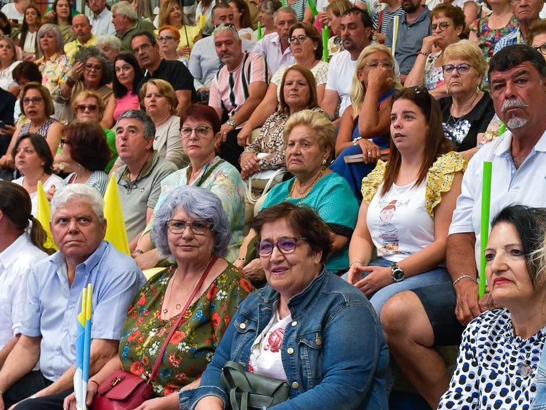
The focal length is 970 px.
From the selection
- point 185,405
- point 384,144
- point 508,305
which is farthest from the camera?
point 384,144

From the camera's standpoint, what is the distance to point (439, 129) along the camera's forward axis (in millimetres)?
3568

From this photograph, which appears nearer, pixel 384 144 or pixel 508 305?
pixel 508 305

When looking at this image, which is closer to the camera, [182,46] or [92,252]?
[92,252]

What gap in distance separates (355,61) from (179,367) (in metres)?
3.09

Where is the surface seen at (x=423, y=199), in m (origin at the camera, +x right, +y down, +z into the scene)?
(0.53, -0.02, 3.42)

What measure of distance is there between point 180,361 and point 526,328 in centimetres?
126

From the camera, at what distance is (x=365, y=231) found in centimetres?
367

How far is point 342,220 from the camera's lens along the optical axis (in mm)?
3833

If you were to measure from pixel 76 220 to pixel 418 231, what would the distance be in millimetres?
1224

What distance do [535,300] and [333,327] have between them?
0.61 meters

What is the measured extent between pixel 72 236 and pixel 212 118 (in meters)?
1.37

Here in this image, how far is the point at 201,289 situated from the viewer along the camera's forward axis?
322cm

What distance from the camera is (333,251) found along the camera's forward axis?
3.70 meters

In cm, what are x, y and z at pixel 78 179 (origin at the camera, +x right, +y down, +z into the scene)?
(-103, -13, 527)

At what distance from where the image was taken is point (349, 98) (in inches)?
218

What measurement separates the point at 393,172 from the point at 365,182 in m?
0.19

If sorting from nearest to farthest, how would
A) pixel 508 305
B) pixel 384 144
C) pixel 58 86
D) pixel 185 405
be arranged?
pixel 508 305 → pixel 185 405 → pixel 384 144 → pixel 58 86

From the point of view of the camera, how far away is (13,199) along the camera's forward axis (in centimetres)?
422

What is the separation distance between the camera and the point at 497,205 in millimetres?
3124

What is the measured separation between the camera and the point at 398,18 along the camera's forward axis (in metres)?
6.39

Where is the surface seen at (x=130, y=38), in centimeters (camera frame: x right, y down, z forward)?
(-118, -138, 834)

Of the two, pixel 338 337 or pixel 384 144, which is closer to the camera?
pixel 338 337
